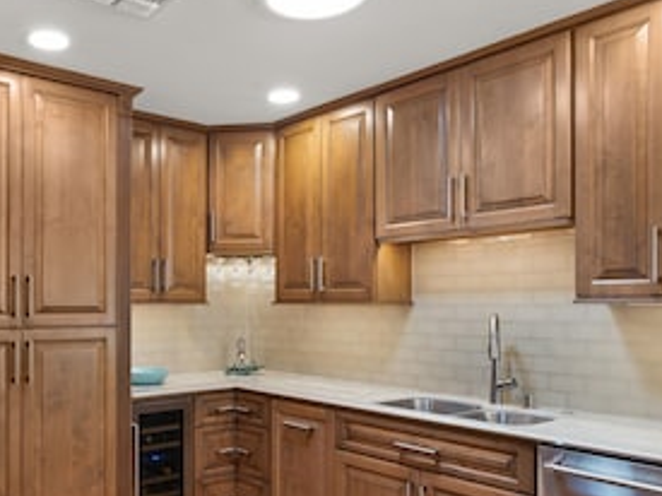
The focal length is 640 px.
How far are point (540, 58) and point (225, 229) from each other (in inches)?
77.6

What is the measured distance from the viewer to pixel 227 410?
3.60 m

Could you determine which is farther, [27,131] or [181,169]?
[181,169]

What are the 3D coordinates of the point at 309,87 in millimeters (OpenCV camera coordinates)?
(-146, -832, 3494)

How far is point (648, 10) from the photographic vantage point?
262 cm

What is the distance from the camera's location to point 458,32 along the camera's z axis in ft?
9.41

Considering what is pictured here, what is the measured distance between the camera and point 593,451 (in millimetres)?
2331

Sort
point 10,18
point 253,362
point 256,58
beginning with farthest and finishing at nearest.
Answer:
point 253,362 → point 256,58 → point 10,18

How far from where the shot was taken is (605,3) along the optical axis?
268 cm

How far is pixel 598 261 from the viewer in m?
2.70

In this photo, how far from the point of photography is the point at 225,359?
438 cm

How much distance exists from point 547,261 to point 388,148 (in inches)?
36.8

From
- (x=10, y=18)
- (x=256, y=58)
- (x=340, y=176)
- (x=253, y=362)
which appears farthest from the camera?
(x=253, y=362)

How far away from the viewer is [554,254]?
3.19m

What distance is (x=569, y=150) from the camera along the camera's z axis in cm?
281

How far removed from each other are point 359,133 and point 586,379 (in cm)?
162

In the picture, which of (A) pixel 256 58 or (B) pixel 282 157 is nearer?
(A) pixel 256 58

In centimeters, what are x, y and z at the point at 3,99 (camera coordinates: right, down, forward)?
(-147, -67, 272)

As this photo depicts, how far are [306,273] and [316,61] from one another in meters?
1.23

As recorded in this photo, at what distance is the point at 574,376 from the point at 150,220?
2333 millimetres

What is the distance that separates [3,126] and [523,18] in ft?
7.22

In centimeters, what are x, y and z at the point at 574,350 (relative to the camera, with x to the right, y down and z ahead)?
(104, 47, 309)

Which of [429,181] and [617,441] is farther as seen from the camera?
[429,181]
